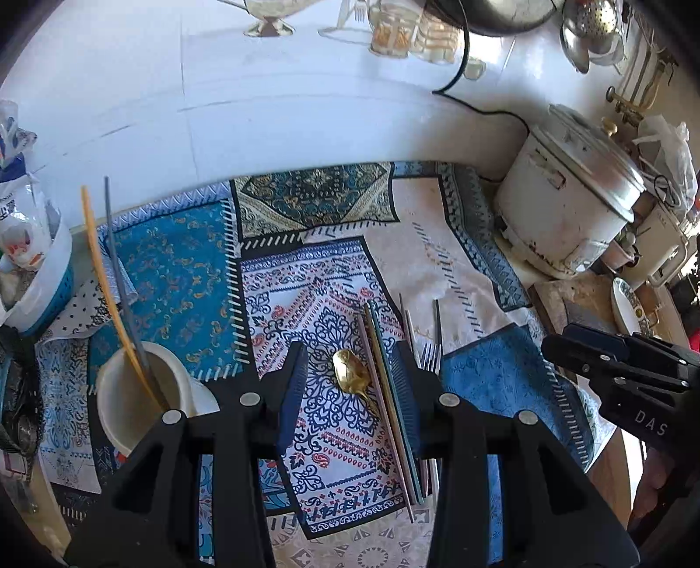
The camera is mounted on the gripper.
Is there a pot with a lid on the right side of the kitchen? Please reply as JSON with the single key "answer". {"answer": "yes"}
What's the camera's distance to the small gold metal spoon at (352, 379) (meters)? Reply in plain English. Depth: 0.254 m.
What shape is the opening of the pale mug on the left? Round
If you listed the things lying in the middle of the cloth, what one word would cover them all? Utensils
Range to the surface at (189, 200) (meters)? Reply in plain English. The surface at (189, 200) sits about 0.305 m away.
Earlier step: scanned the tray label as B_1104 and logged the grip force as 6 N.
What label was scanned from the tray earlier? B_1104
